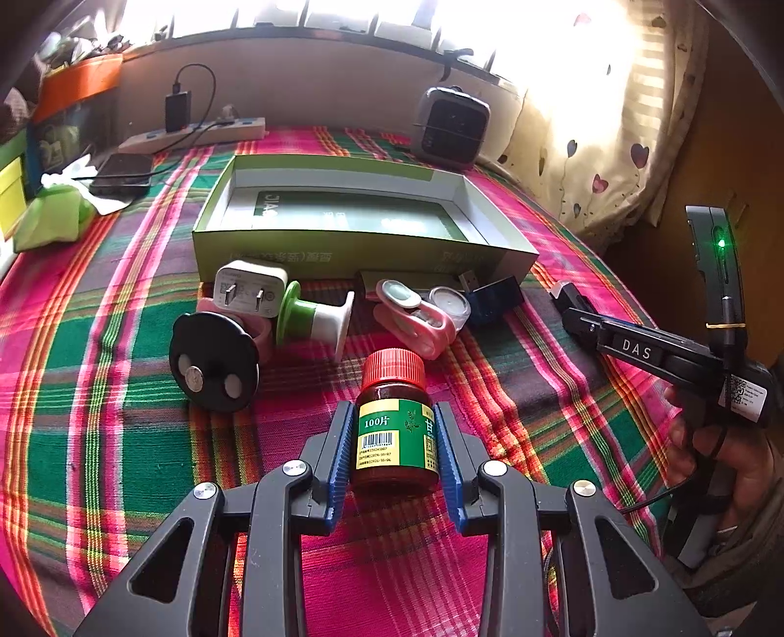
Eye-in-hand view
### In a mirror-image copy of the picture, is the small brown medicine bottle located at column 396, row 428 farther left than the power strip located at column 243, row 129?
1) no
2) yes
2) yes

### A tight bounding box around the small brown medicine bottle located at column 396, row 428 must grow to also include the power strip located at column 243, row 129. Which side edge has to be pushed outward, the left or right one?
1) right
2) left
2) left

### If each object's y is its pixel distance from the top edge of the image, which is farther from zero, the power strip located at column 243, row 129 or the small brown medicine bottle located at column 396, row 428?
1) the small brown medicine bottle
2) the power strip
1) the small brown medicine bottle

